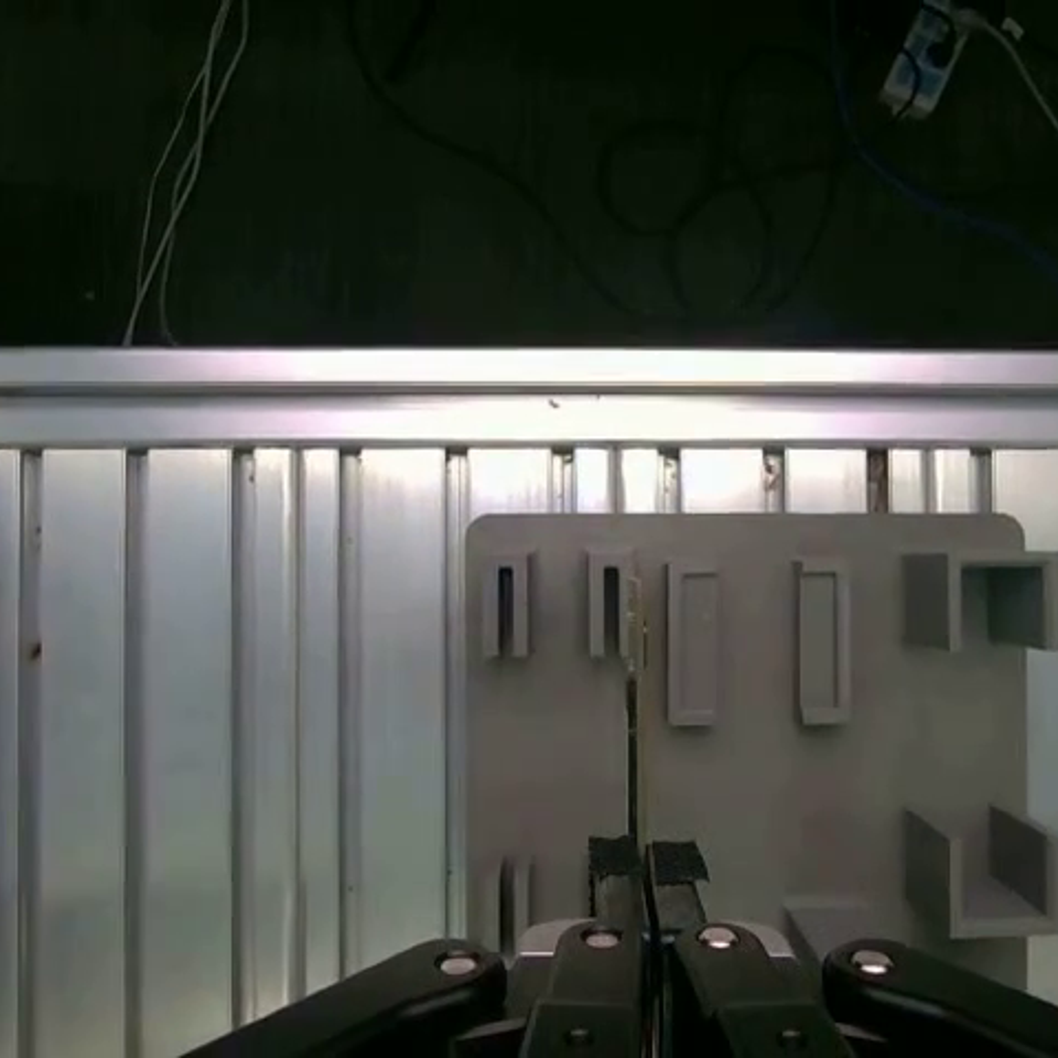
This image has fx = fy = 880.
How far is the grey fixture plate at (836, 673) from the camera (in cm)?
32.7
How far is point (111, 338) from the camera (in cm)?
114.9
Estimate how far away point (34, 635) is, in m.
0.32
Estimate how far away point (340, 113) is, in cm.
116.3
